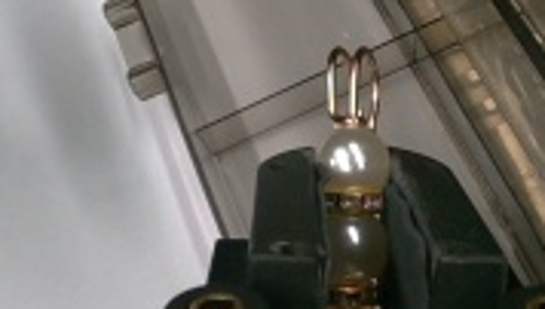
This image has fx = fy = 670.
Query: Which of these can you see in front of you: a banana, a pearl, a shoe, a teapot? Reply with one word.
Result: Pearl
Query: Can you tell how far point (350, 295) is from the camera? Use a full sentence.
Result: The camera depth at point (350, 295) is 89 millimetres.
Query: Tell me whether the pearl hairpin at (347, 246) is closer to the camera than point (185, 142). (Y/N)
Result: Y
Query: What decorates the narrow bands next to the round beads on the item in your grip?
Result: The gold-coloured bands are set with small sparkling stones.
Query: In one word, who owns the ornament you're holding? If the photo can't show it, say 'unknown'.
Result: Unknown
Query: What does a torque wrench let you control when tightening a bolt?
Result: How much turning force is applied
